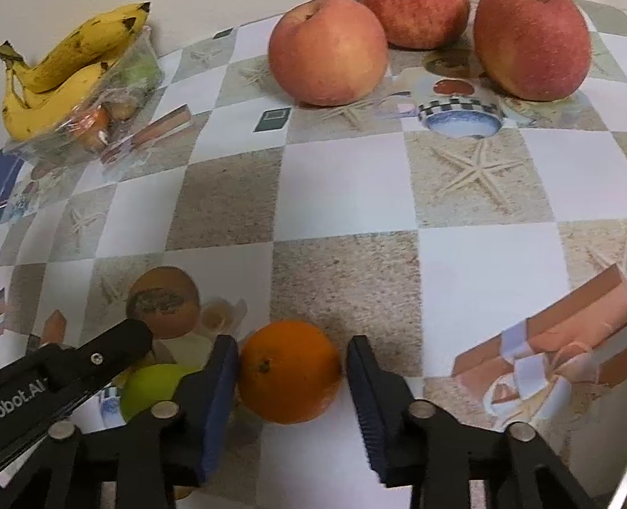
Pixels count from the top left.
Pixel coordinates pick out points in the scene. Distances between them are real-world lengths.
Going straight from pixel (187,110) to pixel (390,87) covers 15.6 cm.
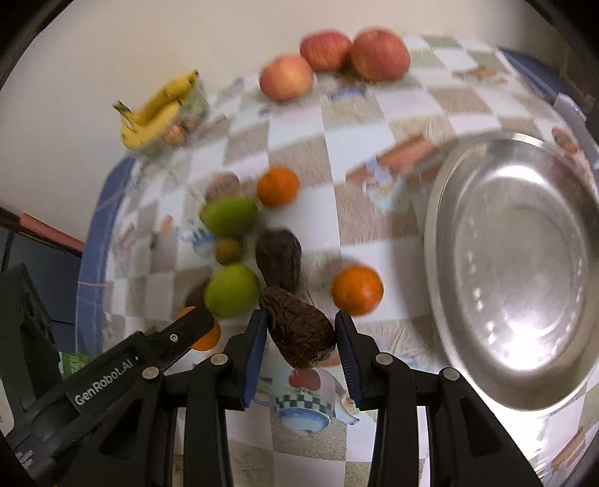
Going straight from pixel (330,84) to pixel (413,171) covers 18.4 cm.
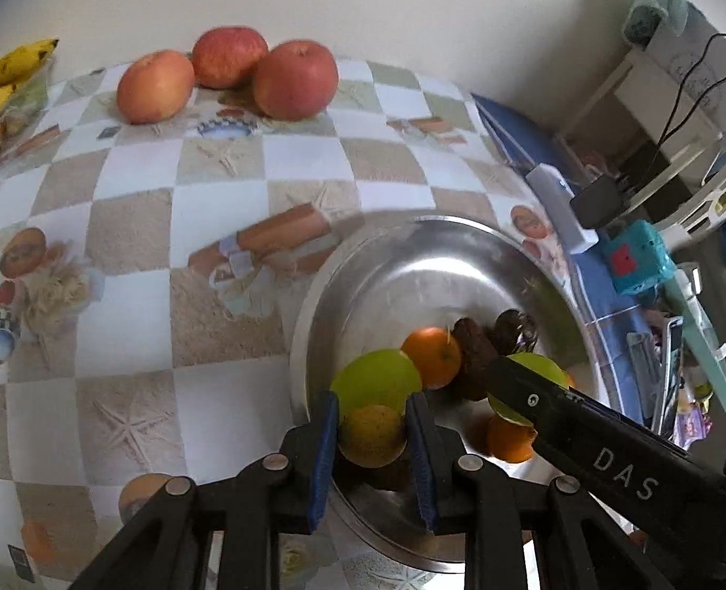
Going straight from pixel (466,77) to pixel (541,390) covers 49.3 cm.
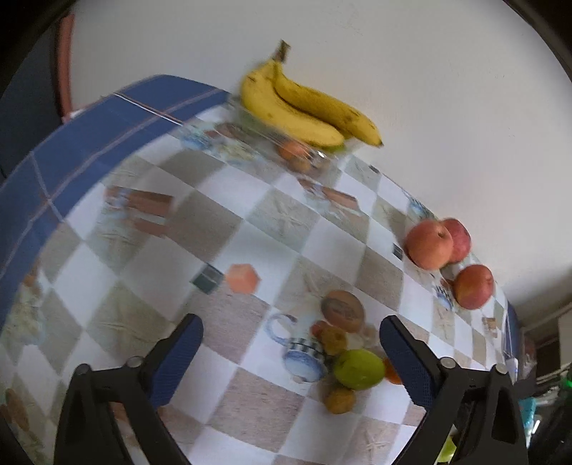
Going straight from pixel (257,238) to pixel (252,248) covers 1.3 cm.
